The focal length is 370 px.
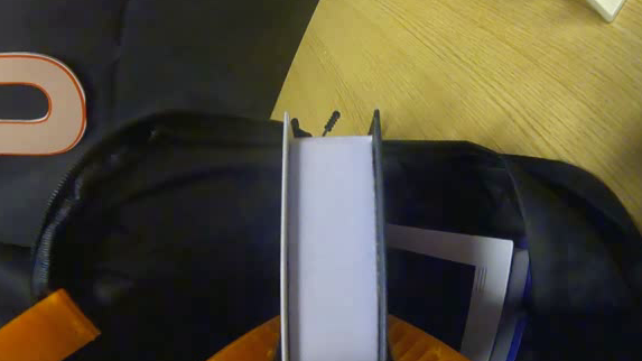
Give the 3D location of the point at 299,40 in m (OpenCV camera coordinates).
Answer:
(-0.037, -0.276, 0.590)

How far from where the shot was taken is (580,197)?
0.537ft

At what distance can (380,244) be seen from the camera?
0.119 meters

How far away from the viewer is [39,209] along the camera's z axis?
2.135ft

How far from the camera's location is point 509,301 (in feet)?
0.585

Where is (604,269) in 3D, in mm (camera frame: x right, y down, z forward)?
(147, 53, 140)

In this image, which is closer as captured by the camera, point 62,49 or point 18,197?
point 62,49

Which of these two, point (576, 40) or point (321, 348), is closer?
point (321, 348)

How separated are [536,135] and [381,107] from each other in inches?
7.56

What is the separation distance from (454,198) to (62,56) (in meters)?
0.569

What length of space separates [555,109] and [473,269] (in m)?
0.128

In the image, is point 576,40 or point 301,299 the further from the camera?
point 576,40

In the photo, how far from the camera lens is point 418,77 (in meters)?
0.324

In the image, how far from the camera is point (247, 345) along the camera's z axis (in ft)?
0.383

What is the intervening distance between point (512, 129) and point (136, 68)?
53.2 centimetres

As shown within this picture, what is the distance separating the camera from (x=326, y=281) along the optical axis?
0.117 meters

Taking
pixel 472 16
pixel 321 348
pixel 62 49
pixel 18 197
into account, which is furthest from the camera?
pixel 18 197

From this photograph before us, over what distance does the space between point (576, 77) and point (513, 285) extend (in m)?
0.150

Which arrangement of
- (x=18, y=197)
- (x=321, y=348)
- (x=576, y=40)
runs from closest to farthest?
1. (x=321, y=348)
2. (x=576, y=40)
3. (x=18, y=197)

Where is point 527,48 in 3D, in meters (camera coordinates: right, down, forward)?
(0.148, -0.106, 0.213)

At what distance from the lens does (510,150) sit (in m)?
0.230

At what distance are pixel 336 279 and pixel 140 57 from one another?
1.753 feet

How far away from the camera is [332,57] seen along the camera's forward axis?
486 millimetres
